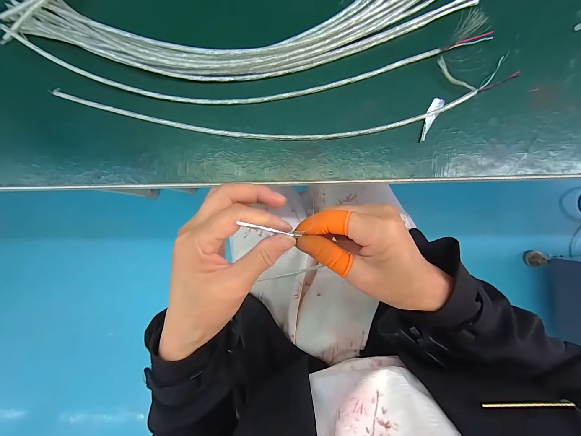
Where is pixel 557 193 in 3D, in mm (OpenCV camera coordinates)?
(1024, -92, 980)

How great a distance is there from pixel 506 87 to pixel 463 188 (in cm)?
104.6

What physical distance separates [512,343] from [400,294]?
12.8 cm

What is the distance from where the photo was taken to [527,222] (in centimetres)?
101.3

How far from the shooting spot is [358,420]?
182mm

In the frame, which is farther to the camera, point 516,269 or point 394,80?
point 516,269

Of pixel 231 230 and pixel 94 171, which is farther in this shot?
pixel 94 171

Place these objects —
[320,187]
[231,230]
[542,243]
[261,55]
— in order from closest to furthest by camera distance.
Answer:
[231,230] < [261,55] < [320,187] < [542,243]

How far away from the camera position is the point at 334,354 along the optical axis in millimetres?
328

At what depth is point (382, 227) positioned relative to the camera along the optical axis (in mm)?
181

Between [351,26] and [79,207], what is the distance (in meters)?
1.85

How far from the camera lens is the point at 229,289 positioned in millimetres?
184

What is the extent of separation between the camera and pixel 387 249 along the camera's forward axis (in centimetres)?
18.1

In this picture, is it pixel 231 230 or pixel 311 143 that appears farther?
pixel 311 143

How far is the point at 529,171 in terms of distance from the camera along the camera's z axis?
9.82 inches

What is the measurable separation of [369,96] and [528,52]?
0.511ft

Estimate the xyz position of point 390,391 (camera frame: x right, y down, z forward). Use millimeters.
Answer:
(79, 138, 203)

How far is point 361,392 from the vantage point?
7.82 inches

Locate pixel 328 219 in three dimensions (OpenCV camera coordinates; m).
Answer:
(0.029, 0.001, 0.194)

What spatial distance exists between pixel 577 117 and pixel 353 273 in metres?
0.28

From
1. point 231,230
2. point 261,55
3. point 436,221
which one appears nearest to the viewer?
point 231,230

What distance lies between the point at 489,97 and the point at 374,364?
0.29 m

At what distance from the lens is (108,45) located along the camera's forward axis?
0.25m
